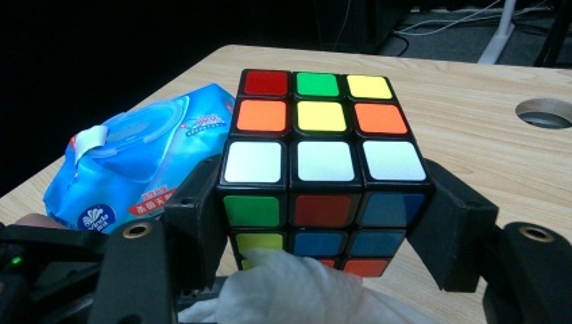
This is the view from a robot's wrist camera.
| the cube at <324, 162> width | 2 inches |
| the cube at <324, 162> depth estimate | 3 inches |
